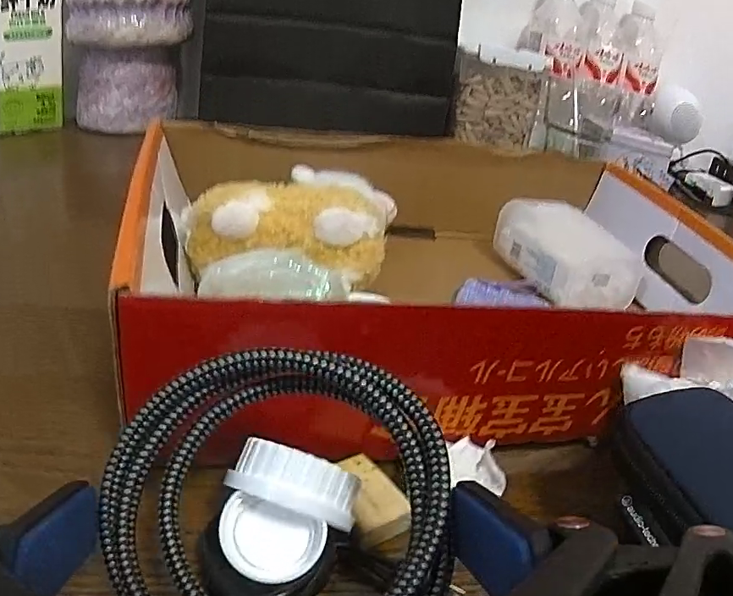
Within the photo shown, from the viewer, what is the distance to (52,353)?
26.4 cm

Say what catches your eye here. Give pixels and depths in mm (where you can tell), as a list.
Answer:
- red cardboard box (366, 353)
- white screw cap (291, 486): 169 mm
- black puck (224, 580): 158 mm
- milk carton (29, 40): 544 mm
- coiled braided cable (272, 412)
- small tan block (378, 501): 202 mm

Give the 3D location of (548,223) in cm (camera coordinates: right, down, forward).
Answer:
(11.7, -4.8, 39.2)

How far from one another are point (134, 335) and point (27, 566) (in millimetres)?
93

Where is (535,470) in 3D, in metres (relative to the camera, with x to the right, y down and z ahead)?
(0.070, 0.068, 0.245)

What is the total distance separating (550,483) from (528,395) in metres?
0.04

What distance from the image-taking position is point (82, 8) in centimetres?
53.0

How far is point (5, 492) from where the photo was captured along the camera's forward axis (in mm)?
188

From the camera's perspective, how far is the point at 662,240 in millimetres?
391

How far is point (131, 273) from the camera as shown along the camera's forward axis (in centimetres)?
18.8

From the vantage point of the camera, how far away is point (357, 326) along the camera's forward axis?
7.69 inches

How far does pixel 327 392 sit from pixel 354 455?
0.07m

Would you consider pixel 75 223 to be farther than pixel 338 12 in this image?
No

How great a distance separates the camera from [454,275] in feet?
1.30

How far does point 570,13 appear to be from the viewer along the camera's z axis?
69.4cm

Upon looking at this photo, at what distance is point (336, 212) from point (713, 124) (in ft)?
2.59

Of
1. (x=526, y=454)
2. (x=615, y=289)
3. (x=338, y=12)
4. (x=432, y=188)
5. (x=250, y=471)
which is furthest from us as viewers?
(x=338, y=12)

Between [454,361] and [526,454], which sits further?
[526,454]
